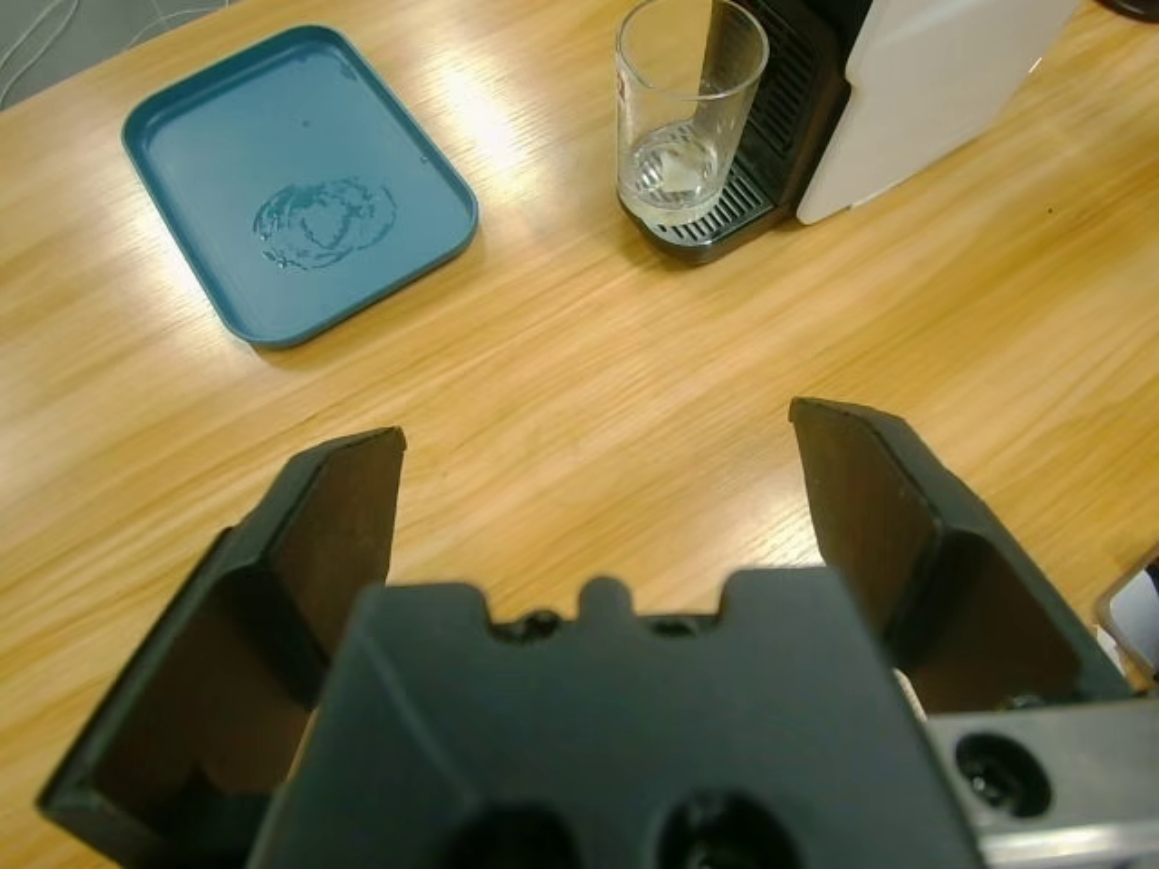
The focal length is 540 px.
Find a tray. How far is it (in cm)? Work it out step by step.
Position in the image: (303, 194)
Endpoints: (179, 247), (409, 115)
Size in the image = sqrt((409 - 179)^2 + (247 - 115)^2) = 265 px
Actual size ≈ 17.3 cm
Distance = focal length * actual size / size in the image = 540 * 17.3 / 265 = 35.3 cm
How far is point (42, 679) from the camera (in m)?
0.267
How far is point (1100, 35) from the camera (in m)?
0.420
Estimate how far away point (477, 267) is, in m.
0.343
